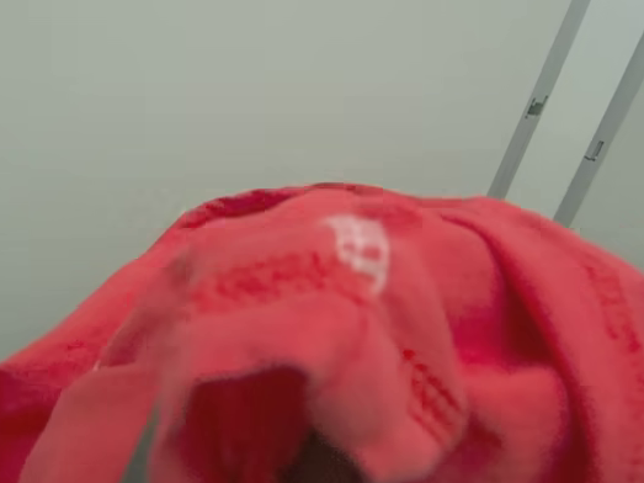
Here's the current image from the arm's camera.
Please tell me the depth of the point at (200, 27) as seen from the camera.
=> The distance between the lens and the point at (200, 27) is 57.3 cm.
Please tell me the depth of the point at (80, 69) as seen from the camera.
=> The distance between the lens and the point at (80, 69) is 51.5 cm.
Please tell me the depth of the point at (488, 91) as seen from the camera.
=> The distance between the lens and the point at (488, 91) is 96.2 cm.
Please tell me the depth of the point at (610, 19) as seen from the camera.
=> The distance between the lens and the point at (610, 19) is 96.9 cm.
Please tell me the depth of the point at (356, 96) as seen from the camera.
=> The distance between the lens and the point at (356, 96) is 76.9 cm.
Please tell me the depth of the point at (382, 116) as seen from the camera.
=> The distance between the lens and the point at (382, 116) is 82.3 cm.
